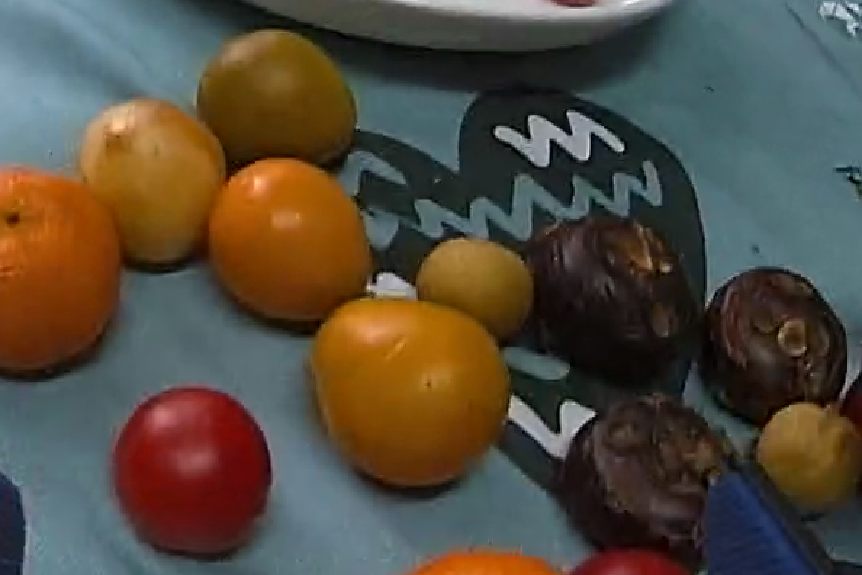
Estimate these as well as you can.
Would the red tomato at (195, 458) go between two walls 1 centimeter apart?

no

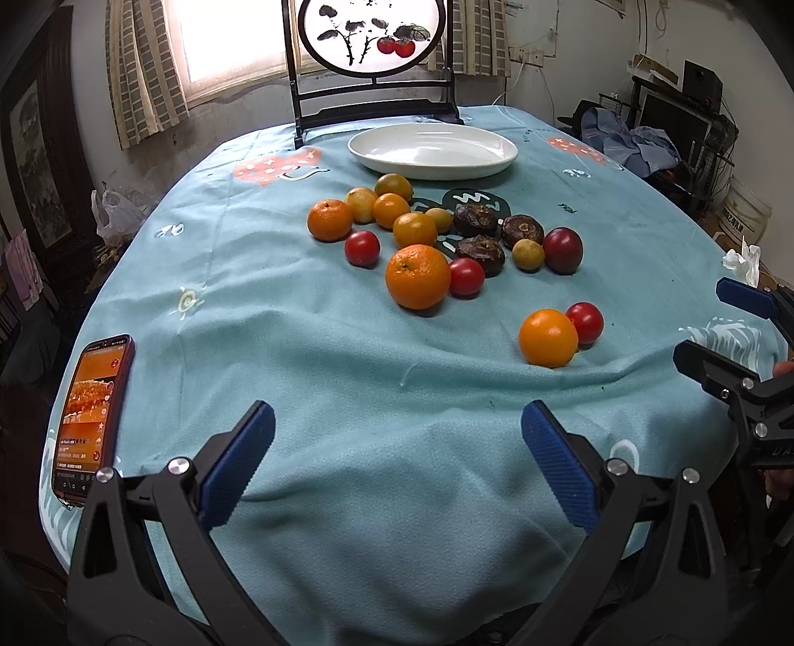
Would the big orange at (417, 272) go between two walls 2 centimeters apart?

no

